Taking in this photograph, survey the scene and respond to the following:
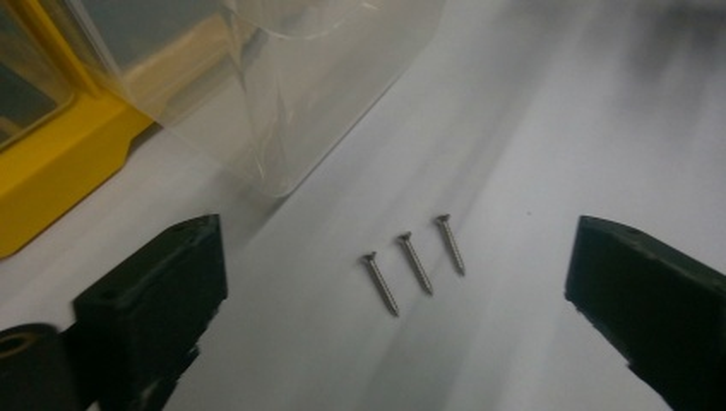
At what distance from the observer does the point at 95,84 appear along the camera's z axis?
0.445 feet

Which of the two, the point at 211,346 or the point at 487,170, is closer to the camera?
the point at 211,346

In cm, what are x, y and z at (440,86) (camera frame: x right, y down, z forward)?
(4.2, -6.4, 19.9)

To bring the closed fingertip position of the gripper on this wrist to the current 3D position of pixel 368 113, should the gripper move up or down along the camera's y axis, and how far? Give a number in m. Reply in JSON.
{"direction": "up", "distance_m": 0.053}

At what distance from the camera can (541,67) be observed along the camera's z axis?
0.703ft

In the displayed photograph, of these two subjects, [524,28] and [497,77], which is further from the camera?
[524,28]

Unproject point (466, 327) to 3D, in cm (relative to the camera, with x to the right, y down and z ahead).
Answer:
(3.8, 4.4, 13.5)

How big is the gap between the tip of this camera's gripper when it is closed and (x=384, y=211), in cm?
4.3

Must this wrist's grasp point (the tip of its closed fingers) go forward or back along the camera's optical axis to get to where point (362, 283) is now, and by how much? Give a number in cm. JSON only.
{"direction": "forward", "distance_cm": 2.6}

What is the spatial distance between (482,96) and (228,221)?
0.466 ft

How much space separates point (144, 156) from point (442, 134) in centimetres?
13.5

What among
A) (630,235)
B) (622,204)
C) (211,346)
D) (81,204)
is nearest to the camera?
(630,235)

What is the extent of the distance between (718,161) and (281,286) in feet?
0.73

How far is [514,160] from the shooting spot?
0.581 ft

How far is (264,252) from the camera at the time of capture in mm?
143

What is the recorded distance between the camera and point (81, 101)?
0.14m

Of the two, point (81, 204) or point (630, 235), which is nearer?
point (630, 235)

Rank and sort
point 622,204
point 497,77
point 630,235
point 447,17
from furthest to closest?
1. point 447,17
2. point 497,77
3. point 622,204
4. point 630,235

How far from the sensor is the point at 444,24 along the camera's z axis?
0.23m

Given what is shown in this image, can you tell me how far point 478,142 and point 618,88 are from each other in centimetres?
10.2

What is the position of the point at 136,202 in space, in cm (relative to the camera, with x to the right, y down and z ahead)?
(-9.1, -0.1, 14.7)

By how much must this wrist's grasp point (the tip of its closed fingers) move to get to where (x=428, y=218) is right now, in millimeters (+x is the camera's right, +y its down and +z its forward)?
(18, -2, 43)

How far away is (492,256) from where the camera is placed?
15.0 centimetres

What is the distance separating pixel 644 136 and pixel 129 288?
0.23 m

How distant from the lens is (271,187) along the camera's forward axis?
0.12 meters

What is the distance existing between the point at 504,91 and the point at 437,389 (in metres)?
0.15

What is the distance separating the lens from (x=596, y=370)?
131 millimetres
